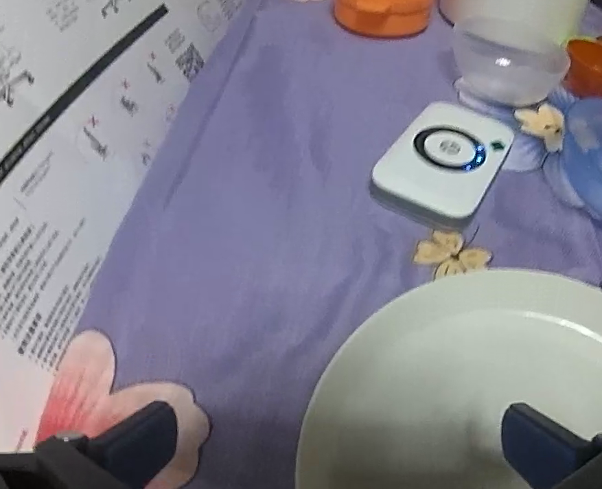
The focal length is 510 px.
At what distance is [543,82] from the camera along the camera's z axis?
1.092ft

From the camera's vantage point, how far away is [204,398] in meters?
0.212

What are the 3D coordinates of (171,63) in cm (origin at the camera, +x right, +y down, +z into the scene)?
(-10.9, -15.1, 39.7)

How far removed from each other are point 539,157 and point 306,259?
175 mm

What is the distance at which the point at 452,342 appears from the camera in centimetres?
20.7

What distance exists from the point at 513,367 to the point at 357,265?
3.63 inches

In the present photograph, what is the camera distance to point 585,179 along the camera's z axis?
0.252 meters

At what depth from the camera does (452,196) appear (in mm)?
263

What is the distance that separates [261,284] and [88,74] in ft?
0.661

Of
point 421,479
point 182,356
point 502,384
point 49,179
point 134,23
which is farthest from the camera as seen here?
point 134,23

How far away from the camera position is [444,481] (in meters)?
0.172

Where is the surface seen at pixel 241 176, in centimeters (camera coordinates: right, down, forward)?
(-3.6, -4.0, 30.2)

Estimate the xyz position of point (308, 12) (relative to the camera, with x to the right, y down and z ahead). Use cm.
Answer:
(0.4, -21.7, 44.2)

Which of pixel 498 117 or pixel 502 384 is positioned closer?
pixel 502 384

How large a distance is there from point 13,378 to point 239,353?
12.3 cm

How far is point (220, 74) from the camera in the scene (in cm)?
38.3

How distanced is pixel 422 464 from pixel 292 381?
0.223 ft

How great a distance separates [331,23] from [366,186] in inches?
8.55

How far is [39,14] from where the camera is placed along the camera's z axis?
29.3 centimetres

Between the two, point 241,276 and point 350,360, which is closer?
point 350,360

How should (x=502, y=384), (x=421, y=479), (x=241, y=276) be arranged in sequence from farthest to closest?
(x=241, y=276)
(x=502, y=384)
(x=421, y=479)

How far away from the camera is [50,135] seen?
0.934 ft

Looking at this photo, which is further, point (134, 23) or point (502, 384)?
point (134, 23)
